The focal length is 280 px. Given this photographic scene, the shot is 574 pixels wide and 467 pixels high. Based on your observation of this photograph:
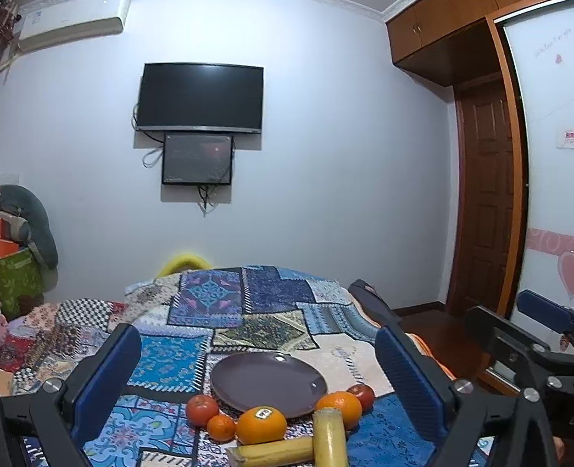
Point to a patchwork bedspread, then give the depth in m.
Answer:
(176, 357), 0.484 m

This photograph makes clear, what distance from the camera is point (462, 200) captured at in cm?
205.9

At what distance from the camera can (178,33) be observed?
1.38 m

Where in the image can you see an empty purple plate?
(268, 383)

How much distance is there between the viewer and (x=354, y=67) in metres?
1.76

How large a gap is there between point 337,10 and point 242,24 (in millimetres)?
803

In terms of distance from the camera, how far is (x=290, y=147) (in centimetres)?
169.6

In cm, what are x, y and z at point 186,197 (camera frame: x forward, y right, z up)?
(154.6, -57.2, 21.3)

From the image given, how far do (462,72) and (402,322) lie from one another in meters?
2.08

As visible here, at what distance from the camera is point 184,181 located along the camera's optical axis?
4.787ft

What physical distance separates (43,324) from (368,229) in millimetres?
1962

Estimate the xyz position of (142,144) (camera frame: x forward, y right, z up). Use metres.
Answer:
(1.427, -0.822, 0.526)

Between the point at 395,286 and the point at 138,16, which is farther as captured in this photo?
the point at 395,286

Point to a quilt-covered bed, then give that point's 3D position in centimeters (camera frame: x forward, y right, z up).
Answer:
(258, 316), at (74.0, -7.5, -22.4)

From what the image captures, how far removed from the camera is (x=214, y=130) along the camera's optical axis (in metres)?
1.48

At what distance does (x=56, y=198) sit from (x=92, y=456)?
167.1 cm

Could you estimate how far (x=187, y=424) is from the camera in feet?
1.00

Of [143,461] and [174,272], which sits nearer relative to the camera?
[143,461]

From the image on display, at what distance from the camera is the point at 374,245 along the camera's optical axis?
77.73 inches
